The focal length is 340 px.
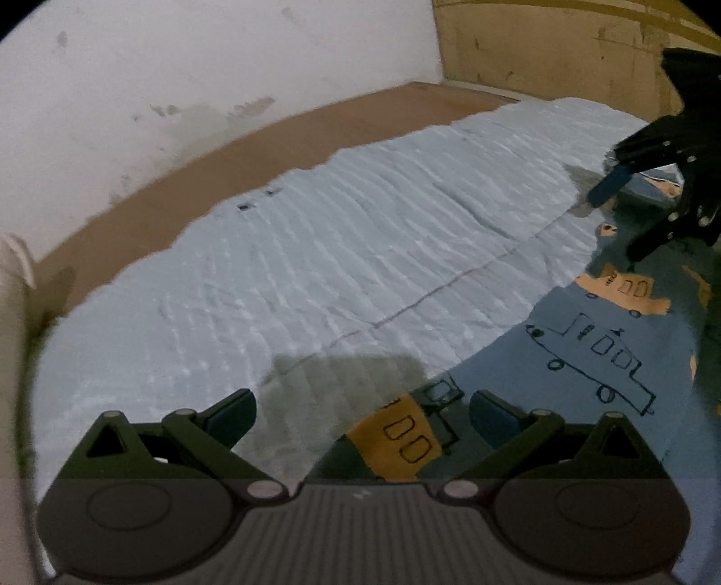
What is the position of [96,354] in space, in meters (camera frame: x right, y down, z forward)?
(-0.304, 0.049, 0.289)

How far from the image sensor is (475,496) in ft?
0.182

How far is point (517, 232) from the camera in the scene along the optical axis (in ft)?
0.918

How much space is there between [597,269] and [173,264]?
0.452 m

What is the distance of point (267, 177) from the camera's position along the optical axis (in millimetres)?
654

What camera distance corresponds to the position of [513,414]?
103 millimetres

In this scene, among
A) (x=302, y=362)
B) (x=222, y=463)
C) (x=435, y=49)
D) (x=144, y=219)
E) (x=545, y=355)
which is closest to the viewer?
(x=222, y=463)

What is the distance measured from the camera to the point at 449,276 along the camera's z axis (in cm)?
26.0

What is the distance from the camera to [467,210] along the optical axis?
314 mm

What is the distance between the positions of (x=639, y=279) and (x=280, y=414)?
0.939ft

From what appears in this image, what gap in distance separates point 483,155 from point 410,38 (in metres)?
1.112

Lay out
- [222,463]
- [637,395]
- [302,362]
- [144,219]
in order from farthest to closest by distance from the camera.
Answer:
[144,219]
[302,362]
[637,395]
[222,463]

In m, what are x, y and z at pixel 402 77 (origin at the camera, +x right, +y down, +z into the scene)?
(0.160, -0.963, 1.121)

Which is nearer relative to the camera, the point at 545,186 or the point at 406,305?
the point at 406,305

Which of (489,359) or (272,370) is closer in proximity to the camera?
(489,359)

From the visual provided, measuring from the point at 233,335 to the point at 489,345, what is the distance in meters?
0.199

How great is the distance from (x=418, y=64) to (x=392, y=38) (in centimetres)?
16.7

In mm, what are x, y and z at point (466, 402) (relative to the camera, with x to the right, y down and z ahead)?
(57, 51, 176)

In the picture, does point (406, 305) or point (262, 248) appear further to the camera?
point (262, 248)

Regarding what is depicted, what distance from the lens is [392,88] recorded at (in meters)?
1.090

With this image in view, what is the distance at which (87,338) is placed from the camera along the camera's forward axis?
31.3cm

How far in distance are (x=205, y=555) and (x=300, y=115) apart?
1238 millimetres

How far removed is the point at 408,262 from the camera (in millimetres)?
280
